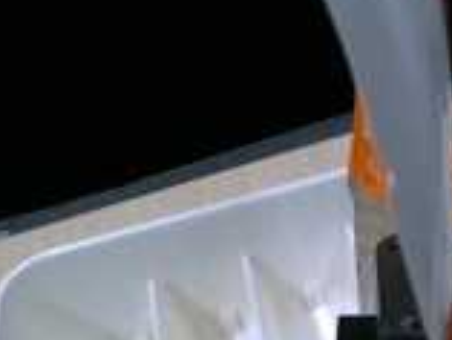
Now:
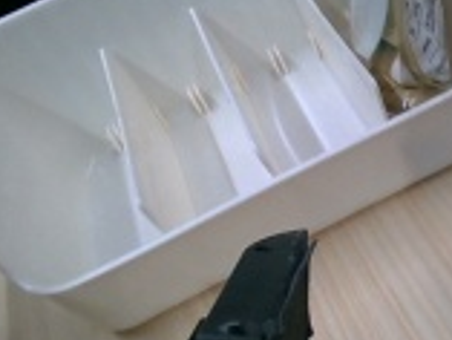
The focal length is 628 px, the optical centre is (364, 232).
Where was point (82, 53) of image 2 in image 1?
[130, 278]
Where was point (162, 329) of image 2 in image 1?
out of view
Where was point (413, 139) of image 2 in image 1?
out of view
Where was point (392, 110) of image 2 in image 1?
out of view
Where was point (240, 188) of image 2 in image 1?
out of view
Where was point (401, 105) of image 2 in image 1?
out of view
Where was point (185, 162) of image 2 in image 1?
out of view
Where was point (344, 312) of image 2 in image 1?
out of view
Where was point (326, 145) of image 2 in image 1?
out of view
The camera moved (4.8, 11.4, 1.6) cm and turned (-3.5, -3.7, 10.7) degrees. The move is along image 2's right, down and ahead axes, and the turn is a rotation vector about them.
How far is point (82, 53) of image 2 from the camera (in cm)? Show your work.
Same point in image 1: (130, 278)
Lens distortion: small
Without the rotation = (130, 278) rotated by (3.5, 3.7, -10.7) degrees = (185, 277)
Parallax in y = 277 - 53 = 224 px
Pixels from centre = 277 - 232 = 45 px
Depth = (focal length * move down - pixels from centre * move ahead) / parallax = (628 * 11.4 - 45 * 1.6) / 224 = (7159.2 - 72) / 224 = 7087.2 / 224 = 31.6 cm
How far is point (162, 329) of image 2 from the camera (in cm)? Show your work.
Same point in image 1: out of view, so can't triangulate
Estimated depth ≈ 28.2 cm
